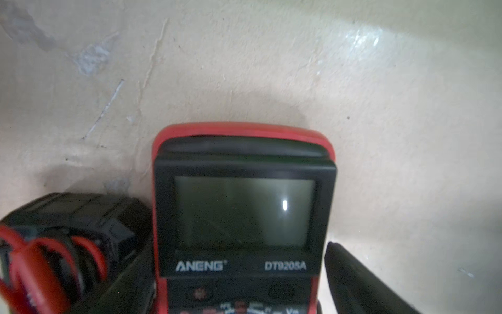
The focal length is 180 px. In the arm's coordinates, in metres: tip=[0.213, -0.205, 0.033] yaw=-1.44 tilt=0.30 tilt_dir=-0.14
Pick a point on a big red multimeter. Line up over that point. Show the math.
Big red multimeter: pixel (244, 179)
Spot straight below the gripper: (242, 251)
Offset right in the image ≈ 0.001 m
Offset up in the image ≈ 0.043 m
Image right, in the arm's axes = (cos(yaw), sin(yaw)) = (cos(-1.44), sin(-1.44)) = (0.130, -0.991)
Image up, in the arm's axes = (-sin(yaw), cos(yaw)) = (0.991, 0.130)
Move = offset right × image right + offset up × image up = 0.001 × (0.130, -0.991) + 0.043 × (0.991, 0.130) = (0.043, 0.005) m
Target = tip + move = (0.213, -0.205) + (0.043, 0.005) = (0.256, -0.200) m
Length of the move = √(0.043² + 0.005²) = 0.043 m
Lined up already (within 0.02 m)? 0.043 ≥ 0.02, so no
